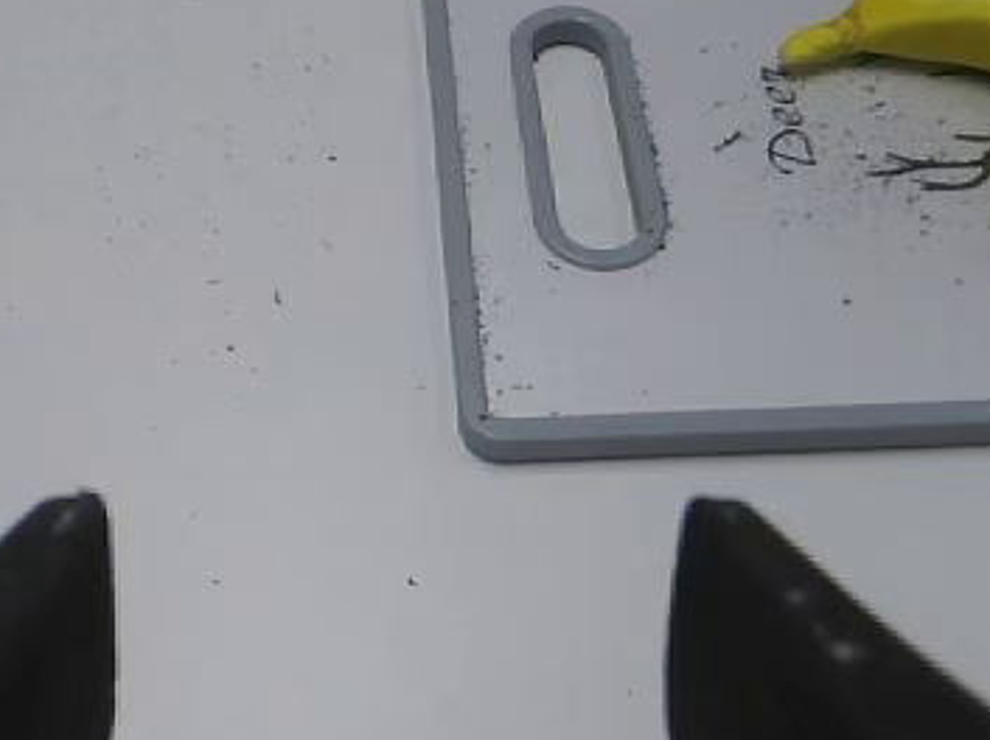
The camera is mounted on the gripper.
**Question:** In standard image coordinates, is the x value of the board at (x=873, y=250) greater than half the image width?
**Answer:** yes

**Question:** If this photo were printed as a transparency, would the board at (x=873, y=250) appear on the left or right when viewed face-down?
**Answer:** left

